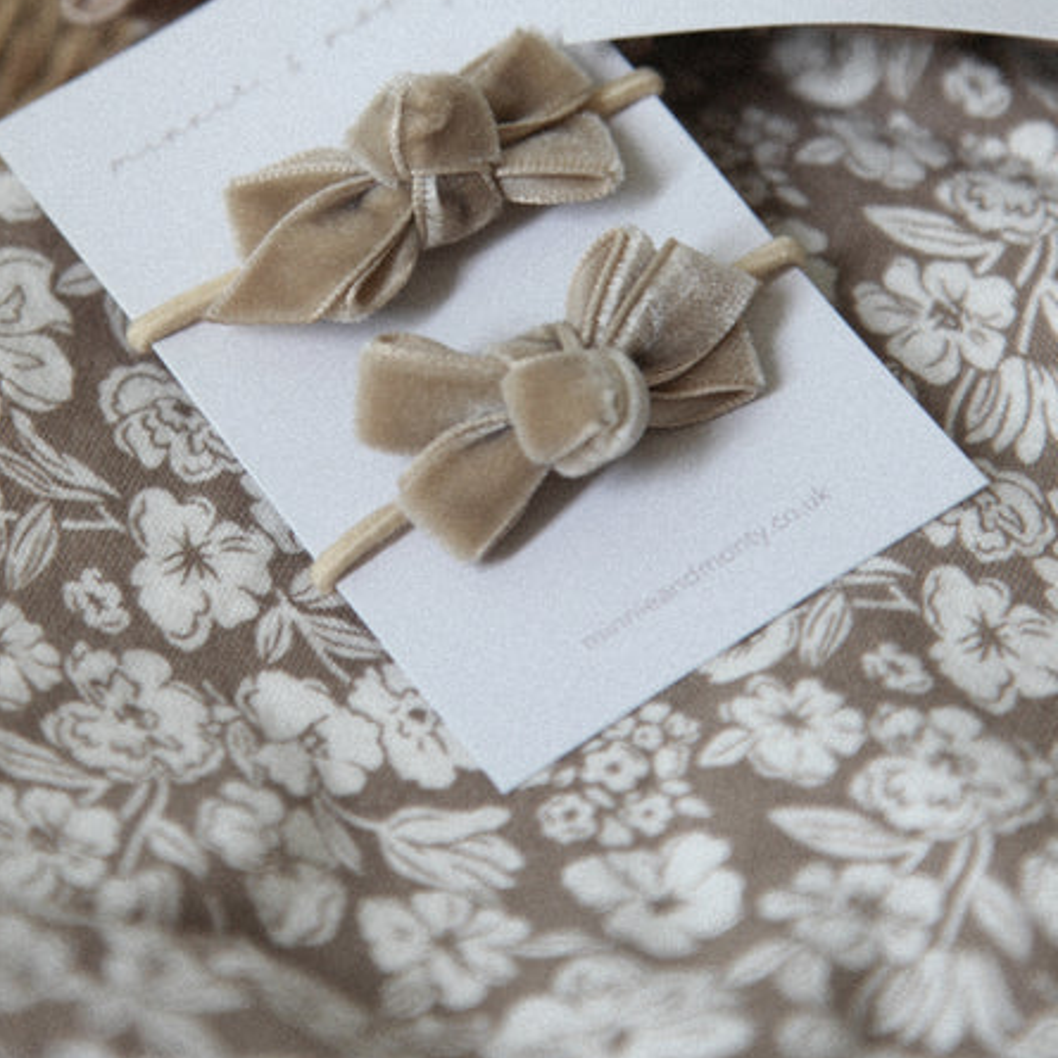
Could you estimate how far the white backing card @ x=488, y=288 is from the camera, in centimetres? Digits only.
36.7
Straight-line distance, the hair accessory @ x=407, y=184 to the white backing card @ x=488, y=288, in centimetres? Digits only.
2.0
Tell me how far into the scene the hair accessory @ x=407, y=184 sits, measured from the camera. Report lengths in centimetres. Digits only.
35.8
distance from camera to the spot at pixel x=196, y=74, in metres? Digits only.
0.382
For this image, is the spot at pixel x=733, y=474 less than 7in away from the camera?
No.
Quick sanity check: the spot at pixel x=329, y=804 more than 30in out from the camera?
No.
